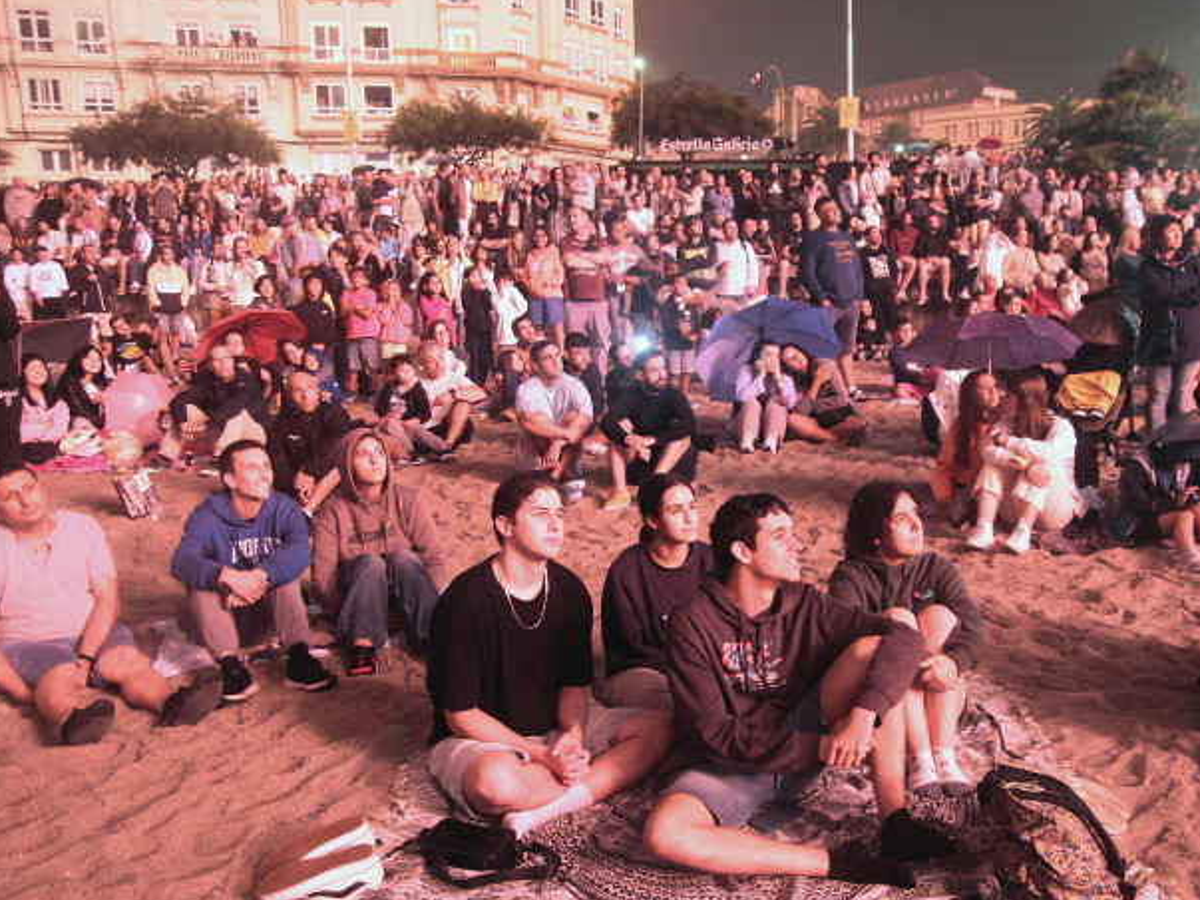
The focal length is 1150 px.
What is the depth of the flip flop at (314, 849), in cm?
368.9
